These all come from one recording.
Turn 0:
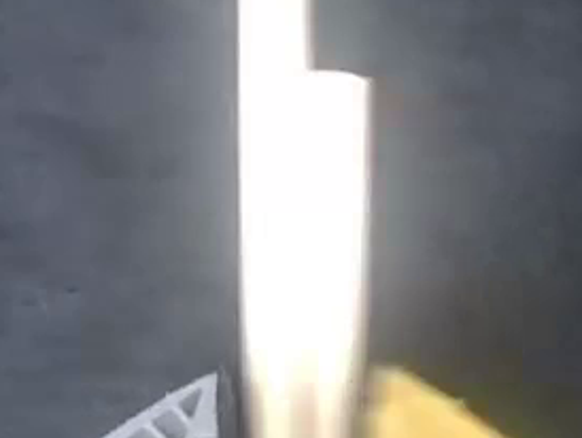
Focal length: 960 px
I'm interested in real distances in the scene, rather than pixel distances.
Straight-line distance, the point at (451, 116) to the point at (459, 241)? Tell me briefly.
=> About 0.6 inches apart.
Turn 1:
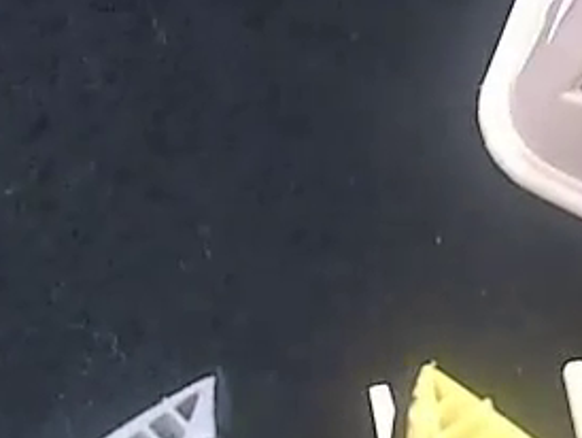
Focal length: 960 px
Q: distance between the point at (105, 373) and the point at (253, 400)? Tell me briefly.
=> About 1.1 inches, straight-line.
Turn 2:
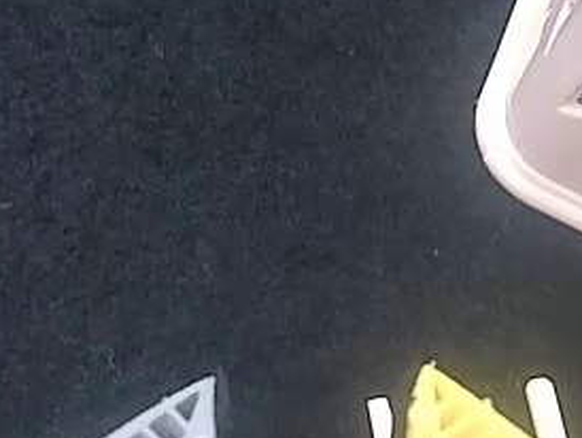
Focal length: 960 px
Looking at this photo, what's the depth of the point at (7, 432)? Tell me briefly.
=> The depth is 6.5 inches.
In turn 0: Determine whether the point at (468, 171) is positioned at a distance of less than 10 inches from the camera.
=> yes
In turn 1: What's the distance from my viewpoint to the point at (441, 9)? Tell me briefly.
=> Close to 8.9 inches.
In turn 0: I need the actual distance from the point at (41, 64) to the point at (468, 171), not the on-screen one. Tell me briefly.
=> It's about 1.9 inches.
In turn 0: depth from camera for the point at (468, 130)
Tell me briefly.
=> Roughly 4.2 inches.
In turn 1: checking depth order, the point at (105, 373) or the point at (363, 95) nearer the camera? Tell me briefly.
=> The point at (105, 373) is in front.
